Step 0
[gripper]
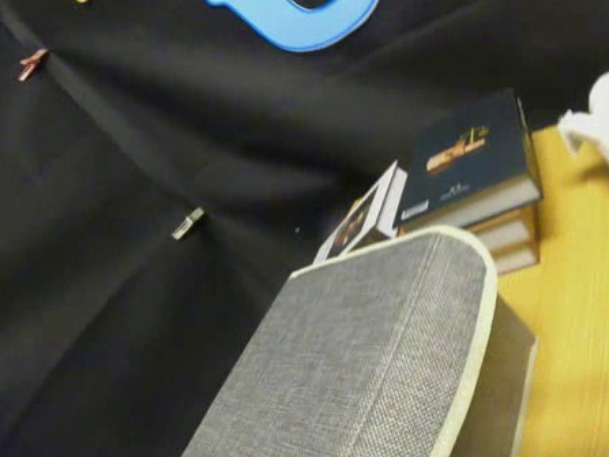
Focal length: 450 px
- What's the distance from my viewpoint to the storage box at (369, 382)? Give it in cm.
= 22.6
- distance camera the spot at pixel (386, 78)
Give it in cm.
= 82.6
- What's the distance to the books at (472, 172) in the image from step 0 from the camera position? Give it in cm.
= 47.2
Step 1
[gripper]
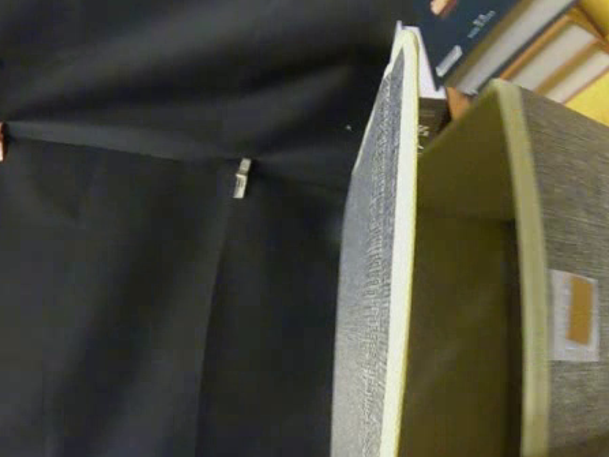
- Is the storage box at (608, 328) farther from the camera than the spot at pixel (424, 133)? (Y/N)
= N
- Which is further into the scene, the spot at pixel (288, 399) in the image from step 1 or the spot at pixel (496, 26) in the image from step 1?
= spot at pixel (288, 399) in the image from step 1
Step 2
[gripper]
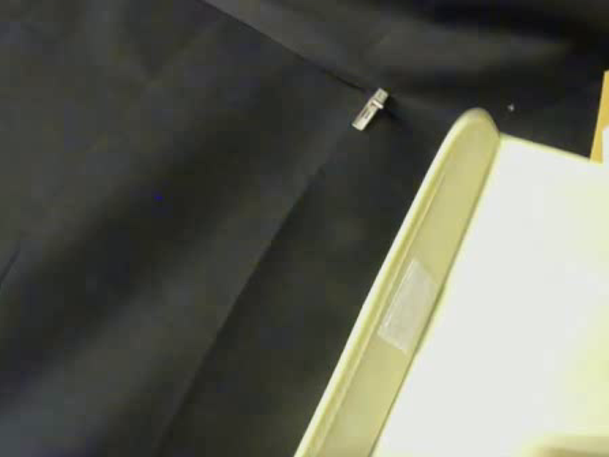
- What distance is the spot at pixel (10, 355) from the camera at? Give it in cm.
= 64.2
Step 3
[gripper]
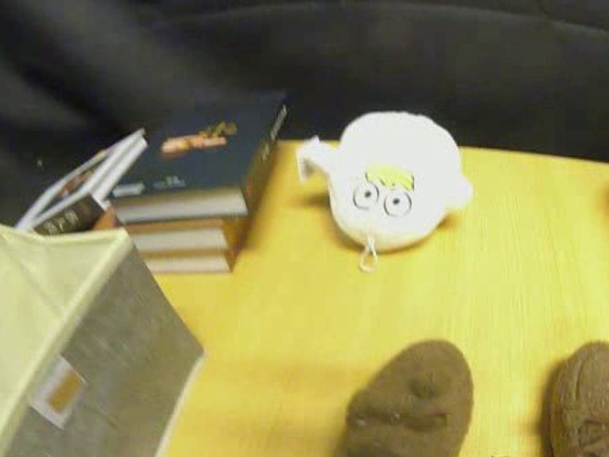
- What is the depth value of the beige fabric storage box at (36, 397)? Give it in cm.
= 21.0
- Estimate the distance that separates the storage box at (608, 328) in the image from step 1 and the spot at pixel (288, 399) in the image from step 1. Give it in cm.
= 95.4
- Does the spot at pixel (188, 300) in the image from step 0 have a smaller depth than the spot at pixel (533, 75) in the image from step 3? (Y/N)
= N
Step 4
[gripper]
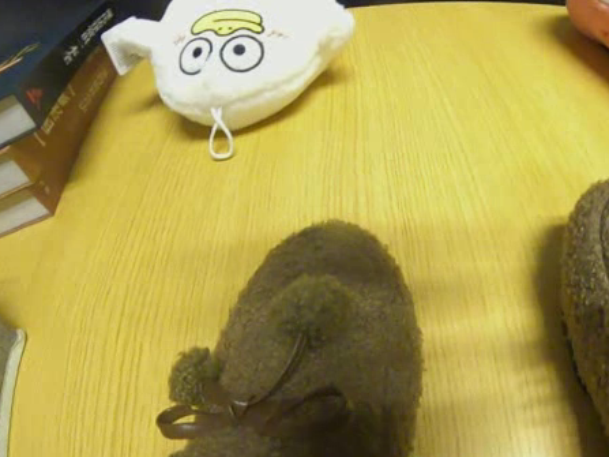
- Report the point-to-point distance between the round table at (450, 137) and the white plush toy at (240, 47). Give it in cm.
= 16.3
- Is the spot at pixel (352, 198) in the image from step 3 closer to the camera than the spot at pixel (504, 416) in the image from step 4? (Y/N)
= N
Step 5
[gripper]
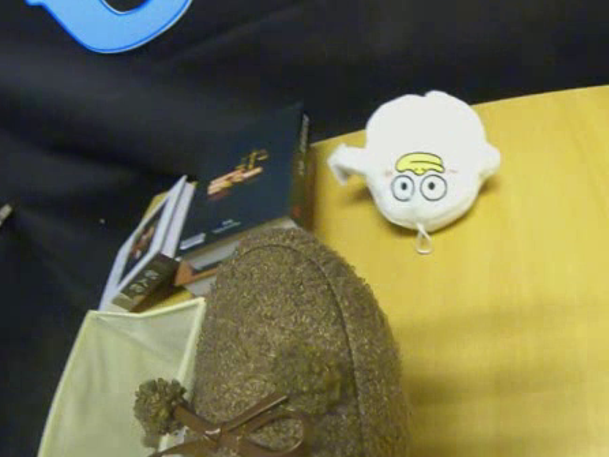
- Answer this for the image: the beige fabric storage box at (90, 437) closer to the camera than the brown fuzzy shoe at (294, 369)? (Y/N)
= N
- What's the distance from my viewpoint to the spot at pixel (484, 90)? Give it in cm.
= 75.3
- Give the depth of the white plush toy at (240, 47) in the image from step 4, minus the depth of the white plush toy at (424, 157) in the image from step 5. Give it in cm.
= -18.8
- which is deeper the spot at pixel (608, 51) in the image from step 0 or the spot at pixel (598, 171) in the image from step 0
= spot at pixel (608, 51) in the image from step 0
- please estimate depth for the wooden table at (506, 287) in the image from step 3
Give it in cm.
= 42.0
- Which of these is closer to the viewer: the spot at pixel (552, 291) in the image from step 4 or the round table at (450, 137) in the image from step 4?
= spot at pixel (552, 291) in the image from step 4
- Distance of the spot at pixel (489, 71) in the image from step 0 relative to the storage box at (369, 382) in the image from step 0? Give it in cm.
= 72.2
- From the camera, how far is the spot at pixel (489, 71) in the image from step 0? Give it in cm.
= 72.5
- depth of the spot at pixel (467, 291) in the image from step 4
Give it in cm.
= 20.6
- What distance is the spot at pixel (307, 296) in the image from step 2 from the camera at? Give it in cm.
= 81.9
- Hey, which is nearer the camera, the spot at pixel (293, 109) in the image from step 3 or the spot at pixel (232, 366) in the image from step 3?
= spot at pixel (232, 366) in the image from step 3
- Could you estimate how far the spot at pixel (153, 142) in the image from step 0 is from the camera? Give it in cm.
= 117.5
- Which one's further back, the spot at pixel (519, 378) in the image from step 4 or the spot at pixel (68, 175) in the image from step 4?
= spot at pixel (68, 175) in the image from step 4
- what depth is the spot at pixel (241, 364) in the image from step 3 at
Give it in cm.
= 39.8
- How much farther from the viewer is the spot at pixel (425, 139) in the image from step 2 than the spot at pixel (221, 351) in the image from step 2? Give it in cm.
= 19.4
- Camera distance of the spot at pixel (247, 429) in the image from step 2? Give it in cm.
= 73.6
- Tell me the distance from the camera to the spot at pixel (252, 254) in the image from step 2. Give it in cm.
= 80.7
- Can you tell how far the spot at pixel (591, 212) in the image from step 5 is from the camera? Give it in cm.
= 42.6
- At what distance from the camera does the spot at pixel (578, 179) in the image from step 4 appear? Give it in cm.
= 24.2
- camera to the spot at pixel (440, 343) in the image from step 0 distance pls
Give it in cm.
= 22.8
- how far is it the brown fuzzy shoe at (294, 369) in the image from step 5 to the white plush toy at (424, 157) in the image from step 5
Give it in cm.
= 39.7
